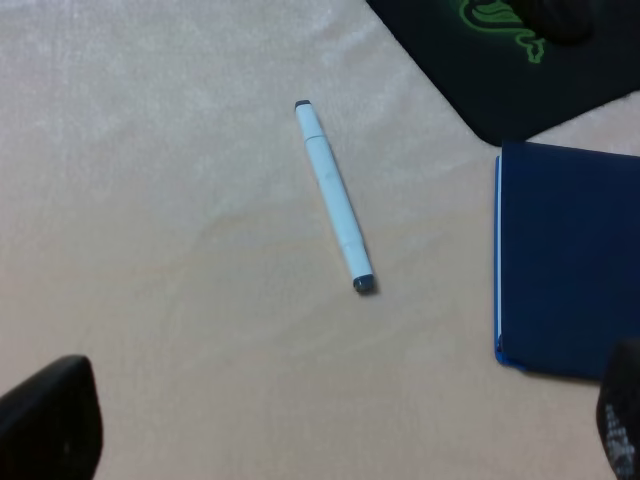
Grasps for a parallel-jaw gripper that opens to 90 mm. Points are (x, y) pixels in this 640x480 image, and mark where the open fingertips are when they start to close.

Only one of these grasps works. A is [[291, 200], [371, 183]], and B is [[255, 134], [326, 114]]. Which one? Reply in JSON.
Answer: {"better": "A", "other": "off_balance"}

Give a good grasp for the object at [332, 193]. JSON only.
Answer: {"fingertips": [[304, 194], [356, 182]]}

